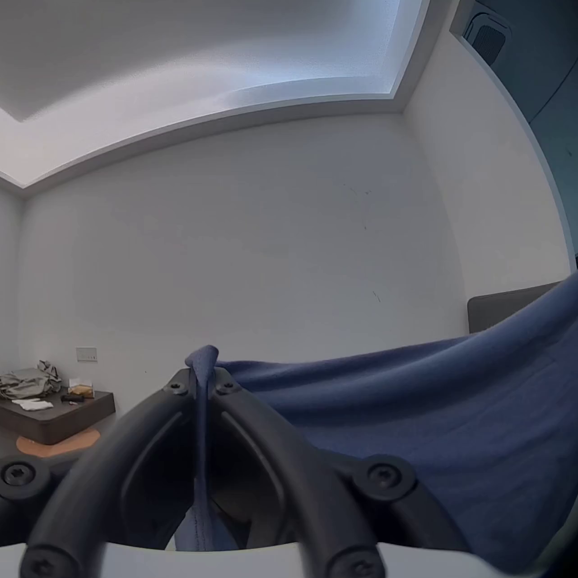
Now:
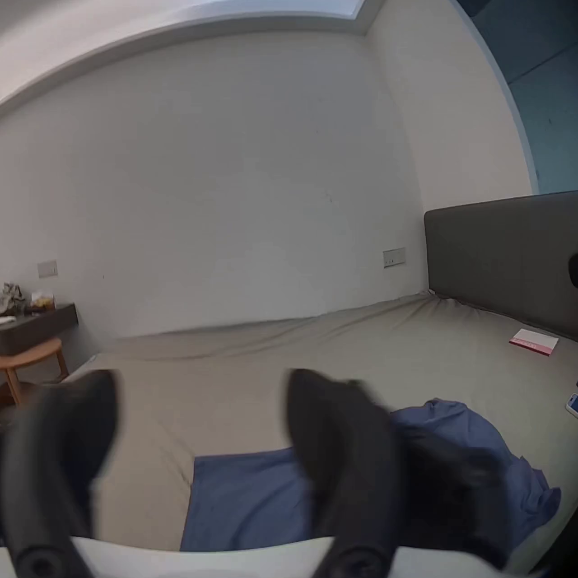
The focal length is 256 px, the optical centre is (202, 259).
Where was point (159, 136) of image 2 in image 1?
[207, 233]
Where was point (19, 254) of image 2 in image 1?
[57, 334]
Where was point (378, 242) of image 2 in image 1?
[423, 338]
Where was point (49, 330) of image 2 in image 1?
[87, 421]
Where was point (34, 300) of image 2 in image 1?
[72, 386]
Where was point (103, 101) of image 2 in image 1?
[150, 190]
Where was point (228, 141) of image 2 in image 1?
[278, 242]
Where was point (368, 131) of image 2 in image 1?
[414, 222]
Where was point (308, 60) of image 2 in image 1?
[353, 148]
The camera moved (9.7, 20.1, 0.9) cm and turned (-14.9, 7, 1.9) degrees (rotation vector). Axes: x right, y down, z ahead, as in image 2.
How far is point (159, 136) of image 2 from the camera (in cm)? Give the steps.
Match in image 1: (207, 233)
Lens distortion: too large to triangulate
Depth by eye: about 139.3 cm
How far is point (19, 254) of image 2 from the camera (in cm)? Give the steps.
Match in image 1: (57, 334)
Lens distortion: too large to triangulate
Depth by eye: about 157.2 cm
